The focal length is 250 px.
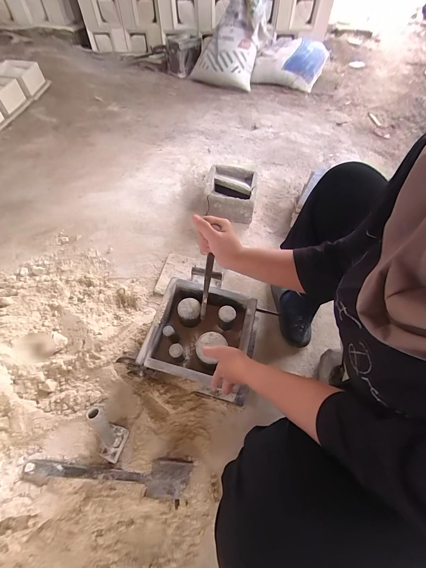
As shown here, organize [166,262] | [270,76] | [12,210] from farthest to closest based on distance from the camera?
[270,76] → [12,210] → [166,262]

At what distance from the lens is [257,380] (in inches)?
14.52

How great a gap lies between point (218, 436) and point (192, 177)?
0.987m

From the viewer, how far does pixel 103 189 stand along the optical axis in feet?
3.346

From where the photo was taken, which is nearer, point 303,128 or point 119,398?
point 119,398

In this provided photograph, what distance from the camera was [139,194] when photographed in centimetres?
102.8

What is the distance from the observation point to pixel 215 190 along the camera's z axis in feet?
3.287

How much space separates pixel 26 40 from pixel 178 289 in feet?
7.816

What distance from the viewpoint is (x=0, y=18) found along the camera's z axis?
1.572 m

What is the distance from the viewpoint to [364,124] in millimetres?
1517

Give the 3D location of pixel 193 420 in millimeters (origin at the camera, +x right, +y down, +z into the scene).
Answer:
(-48, 333, 605)

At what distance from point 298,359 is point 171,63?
7.817ft

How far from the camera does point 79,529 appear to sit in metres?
0.465

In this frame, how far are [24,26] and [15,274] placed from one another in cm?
205.6

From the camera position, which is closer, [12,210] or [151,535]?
[151,535]

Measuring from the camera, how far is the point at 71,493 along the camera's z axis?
48.0cm

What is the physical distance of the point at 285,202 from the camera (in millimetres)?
1057

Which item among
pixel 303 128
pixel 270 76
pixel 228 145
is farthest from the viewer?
pixel 270 76

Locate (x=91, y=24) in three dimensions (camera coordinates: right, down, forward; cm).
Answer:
(-95.1, -203.0, 193.9)

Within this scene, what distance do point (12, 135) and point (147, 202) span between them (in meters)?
0.867

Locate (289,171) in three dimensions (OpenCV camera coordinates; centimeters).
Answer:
(36.8, -54.1, 119.3)

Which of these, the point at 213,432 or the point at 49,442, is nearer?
the point at 49,442

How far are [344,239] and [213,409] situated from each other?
0.491 metres
